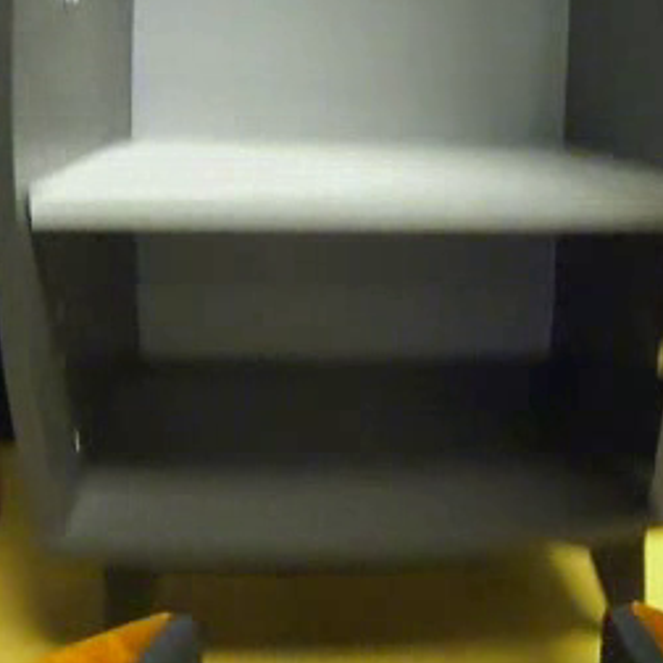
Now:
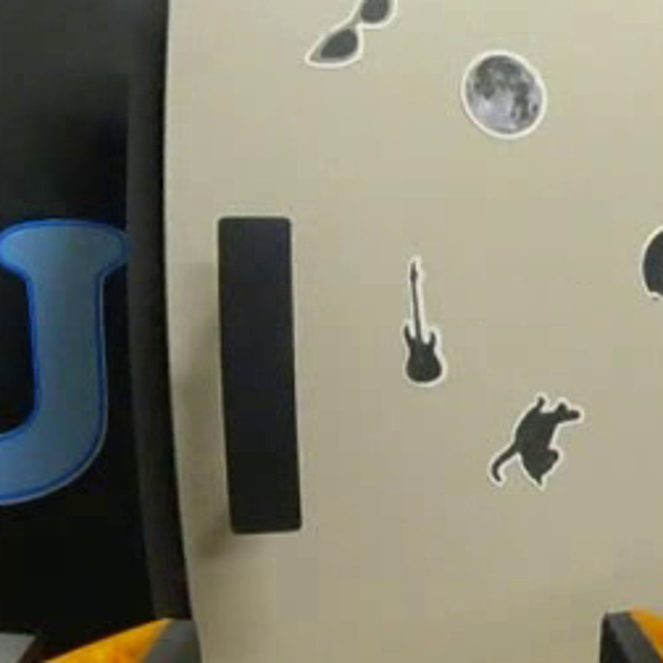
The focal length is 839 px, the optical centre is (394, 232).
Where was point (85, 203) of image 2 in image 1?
out of view
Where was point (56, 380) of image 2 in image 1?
hidden
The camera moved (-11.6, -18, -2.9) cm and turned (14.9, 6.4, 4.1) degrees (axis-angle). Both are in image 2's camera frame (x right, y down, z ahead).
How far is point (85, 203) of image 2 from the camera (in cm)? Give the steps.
Same point in image 1: out of view, so can't triangulate
Depth by eye ≈ 81.9 cm
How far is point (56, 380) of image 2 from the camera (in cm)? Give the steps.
Same point in image 1: hidden, so can't triangulate
Depth by eye ≈ 79.0 cm
